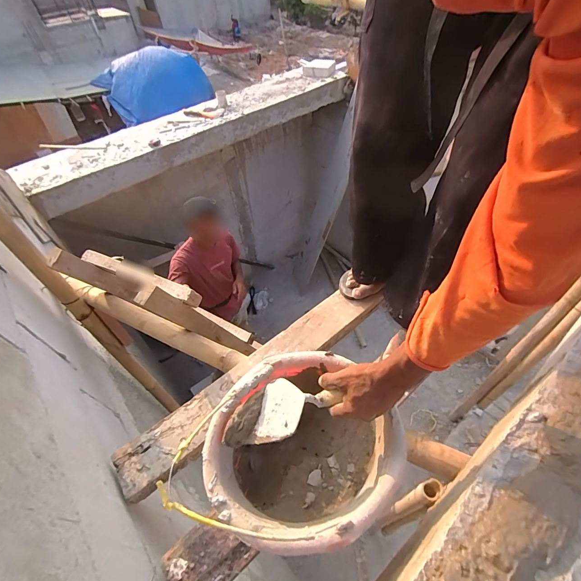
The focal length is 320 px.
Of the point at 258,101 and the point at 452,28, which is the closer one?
the point at 452,28

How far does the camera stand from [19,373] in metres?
0.565

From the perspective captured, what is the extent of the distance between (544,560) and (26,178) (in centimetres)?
276.7

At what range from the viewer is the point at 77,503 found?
47.8cm

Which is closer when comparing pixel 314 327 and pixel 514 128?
pixel 514 128

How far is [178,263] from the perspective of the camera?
1.687 metres

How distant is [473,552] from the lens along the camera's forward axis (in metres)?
0.345

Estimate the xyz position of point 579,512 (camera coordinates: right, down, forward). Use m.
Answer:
(0.332, 0.255, 0.366)

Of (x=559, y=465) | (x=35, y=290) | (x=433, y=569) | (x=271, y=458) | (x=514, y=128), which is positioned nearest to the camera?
(x=514, y=128)

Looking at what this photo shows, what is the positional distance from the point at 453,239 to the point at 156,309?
0.639 meters

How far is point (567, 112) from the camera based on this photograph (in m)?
0.184

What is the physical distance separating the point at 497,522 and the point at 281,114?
2.610 metres

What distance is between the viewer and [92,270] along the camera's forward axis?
0.965 metres

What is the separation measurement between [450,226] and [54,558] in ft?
2.167

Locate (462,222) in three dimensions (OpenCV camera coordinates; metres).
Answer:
(0.247, -0.097, 0.459)

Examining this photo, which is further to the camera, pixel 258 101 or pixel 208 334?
pixel 258 101

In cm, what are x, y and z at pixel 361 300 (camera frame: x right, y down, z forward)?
(19.1, 2.6, 86.2)

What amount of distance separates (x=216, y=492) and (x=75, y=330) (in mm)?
905

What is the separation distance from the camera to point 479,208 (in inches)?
11.87

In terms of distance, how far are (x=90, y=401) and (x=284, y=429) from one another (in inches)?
23.53

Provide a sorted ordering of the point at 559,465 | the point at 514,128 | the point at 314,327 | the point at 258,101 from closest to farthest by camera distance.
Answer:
the point at 514,128 → the point at 559,465 → the point at 314,327 → the point at 258,101

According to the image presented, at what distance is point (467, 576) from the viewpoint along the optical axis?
32.9cm

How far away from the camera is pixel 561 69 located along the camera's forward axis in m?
0.175
